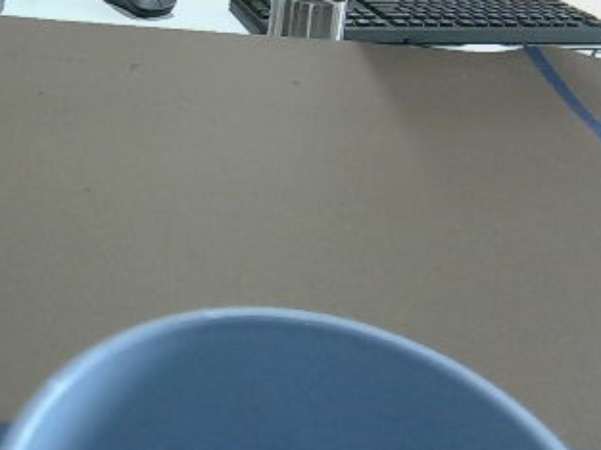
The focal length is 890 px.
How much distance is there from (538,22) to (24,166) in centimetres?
79.4

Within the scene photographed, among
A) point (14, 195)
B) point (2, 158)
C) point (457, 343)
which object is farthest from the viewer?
point (2, 158)

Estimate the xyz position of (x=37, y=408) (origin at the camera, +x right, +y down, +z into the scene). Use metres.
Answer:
(-0.036, 0.025, 0.120)

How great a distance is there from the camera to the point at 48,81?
50.1 cm

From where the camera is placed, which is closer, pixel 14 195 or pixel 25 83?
pixel 14 195

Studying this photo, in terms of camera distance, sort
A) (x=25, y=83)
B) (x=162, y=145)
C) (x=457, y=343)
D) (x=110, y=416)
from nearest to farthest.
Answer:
(x=110, y=416) < (x=457, y=343) < (x=162, y=145) < (x=25, y=83)

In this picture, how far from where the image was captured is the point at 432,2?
1065 millimetres

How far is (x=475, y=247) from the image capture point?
39.7cm

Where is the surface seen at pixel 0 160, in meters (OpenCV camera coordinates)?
(-0.142, -0.030, 0.409)

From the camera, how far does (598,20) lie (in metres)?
1.076

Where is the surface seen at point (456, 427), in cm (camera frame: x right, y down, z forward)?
(2.3, 3.0, 13.8)

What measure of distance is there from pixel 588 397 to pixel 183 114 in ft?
0.855

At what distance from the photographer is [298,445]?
0.491ft

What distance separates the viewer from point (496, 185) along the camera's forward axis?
1.495 feet

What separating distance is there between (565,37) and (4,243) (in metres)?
0.838

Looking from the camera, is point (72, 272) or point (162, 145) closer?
point (72, 272)

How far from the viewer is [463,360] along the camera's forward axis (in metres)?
0.324

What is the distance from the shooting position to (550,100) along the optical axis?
57.4cm

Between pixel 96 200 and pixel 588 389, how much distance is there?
21.1 cm

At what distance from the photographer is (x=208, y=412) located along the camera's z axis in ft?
0.474

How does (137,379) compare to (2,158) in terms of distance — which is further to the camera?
(2,158)

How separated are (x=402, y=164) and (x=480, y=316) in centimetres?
13.1

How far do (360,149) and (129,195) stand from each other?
0.444 feet
